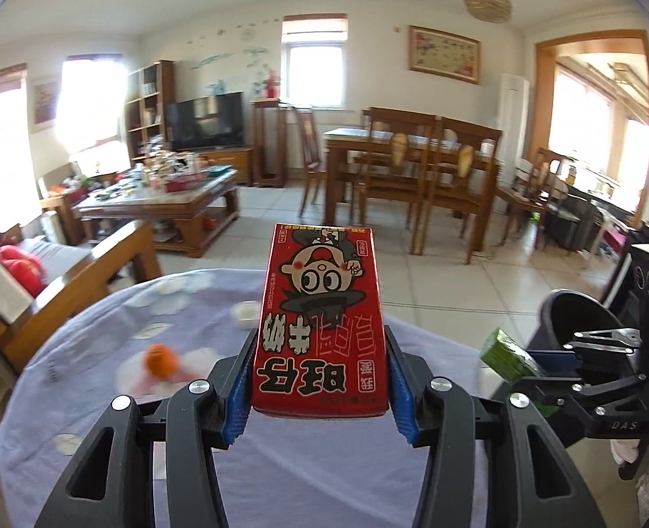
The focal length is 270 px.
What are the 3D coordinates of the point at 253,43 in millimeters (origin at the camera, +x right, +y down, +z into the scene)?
(-899, -2844, 2611)

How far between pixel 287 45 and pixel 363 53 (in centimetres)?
96.0

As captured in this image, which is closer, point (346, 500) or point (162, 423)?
point (162, 423)

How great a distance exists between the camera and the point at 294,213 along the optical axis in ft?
8.028

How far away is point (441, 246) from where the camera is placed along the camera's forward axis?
2.012m

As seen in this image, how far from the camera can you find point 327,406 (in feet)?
0.268

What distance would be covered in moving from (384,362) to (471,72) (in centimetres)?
381.6

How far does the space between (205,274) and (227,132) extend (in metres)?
3.245

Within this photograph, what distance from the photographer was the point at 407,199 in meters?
1.769

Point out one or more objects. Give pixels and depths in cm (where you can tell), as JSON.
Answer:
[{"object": "dark bin", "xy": [567, 321]}, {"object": "red milk carton", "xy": [322, 317], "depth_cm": 9.7}, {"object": "green can", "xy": [507, 359], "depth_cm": 14.2}]

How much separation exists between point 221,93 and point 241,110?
62.3 centimetres

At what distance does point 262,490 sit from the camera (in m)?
0.155

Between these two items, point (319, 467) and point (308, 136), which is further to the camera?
point (308, 136)

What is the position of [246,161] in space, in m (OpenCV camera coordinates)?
(-0.916, -1.215, 3.014)

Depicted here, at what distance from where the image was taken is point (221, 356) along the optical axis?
0.272 meters

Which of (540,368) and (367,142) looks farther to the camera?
(367,142)

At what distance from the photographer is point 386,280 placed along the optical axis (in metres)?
1.617

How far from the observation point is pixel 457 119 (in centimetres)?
279.5
